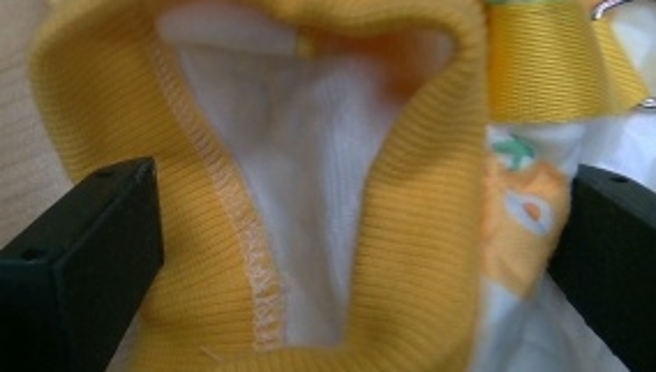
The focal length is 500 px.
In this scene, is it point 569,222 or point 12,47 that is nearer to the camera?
point 569,222

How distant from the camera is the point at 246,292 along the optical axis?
87mm

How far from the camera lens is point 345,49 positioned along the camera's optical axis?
0.270ft

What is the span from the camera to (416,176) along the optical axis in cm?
7.8

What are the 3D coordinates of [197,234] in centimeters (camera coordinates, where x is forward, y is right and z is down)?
(8.9, -2.3, 0.9)

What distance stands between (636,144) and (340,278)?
0.072 m

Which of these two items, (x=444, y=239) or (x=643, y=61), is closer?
(x=444, y=239)

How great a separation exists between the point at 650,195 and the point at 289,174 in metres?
0.055

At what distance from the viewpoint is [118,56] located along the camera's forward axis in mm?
79

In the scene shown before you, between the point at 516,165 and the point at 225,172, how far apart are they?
5.0 centimetres

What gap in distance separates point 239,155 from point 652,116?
86 millimetres

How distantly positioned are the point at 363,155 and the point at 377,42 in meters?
0.018

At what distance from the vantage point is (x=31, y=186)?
110 millimetres

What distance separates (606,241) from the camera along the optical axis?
0.077 metres

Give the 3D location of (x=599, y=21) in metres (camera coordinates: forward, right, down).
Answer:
(0.106, 0.057, -0.035)

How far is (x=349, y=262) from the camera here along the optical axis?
0.077 metres

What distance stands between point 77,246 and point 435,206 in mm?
50

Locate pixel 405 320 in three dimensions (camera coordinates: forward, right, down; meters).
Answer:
(0.071, 0.011, 0.019)

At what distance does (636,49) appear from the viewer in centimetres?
10.7

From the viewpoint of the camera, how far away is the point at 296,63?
0.279ft
